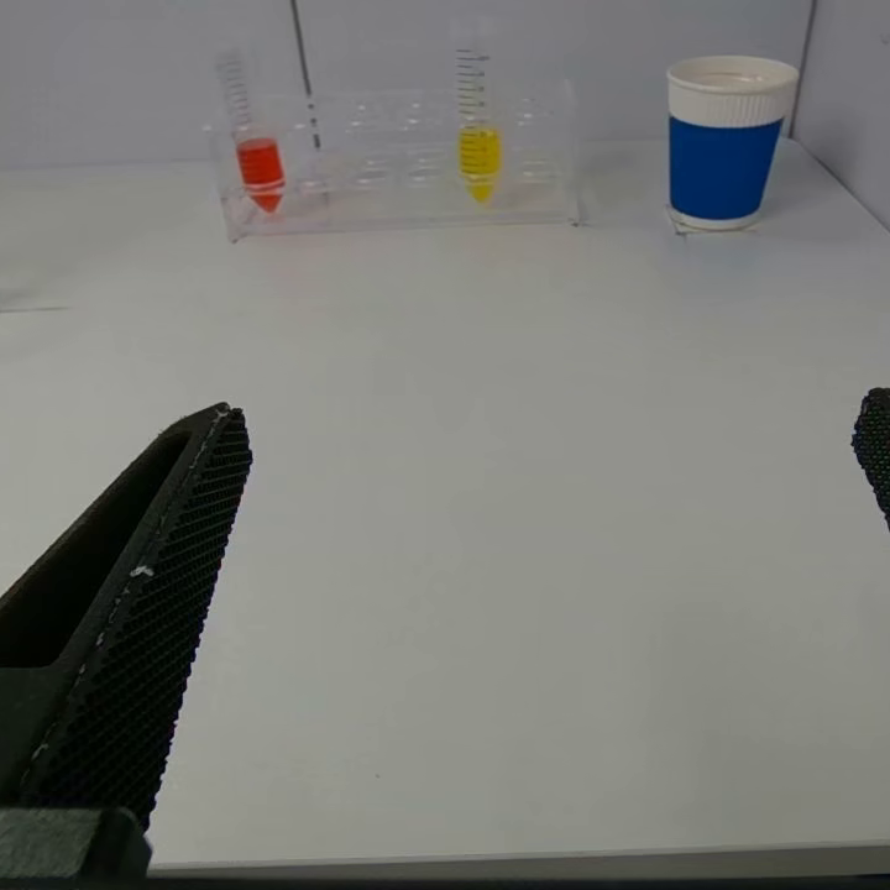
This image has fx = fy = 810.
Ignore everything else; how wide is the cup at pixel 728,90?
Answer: Approximately 6.3 cm.
